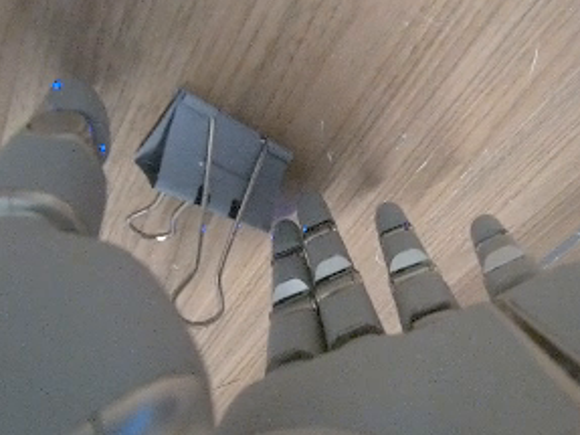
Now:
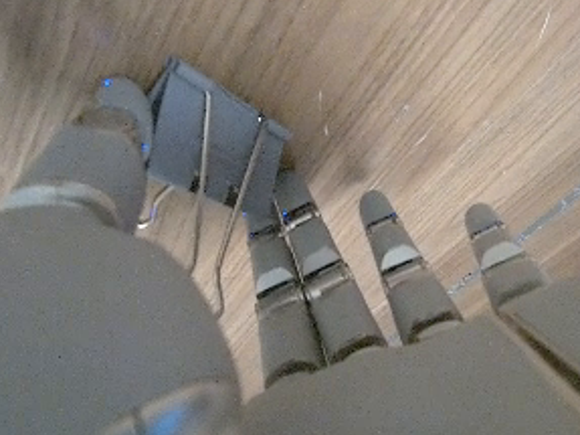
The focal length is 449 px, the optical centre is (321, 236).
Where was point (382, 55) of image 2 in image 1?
[378, 88]
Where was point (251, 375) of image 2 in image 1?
hidden
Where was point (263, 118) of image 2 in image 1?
[265, 140]
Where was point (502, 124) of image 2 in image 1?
[503, 153]
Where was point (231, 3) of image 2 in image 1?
[238, 44]
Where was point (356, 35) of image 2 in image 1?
[352, 71]
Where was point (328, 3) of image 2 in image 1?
[324, 43]
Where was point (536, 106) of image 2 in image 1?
[536, 136]
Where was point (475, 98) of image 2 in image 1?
[472, 128]
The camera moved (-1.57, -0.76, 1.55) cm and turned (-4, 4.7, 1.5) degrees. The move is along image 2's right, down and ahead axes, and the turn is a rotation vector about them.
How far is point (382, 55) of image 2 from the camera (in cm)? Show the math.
Same point in image 1: (378, 88)
Lens distortion: small, but non-square pixels can throw off triangulation
Depth by eye ≈ 16.3 cm
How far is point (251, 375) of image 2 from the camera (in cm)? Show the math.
Same point in image 1: hidden, so can't triangulate
Depth by eye ≈ 36.9 cm
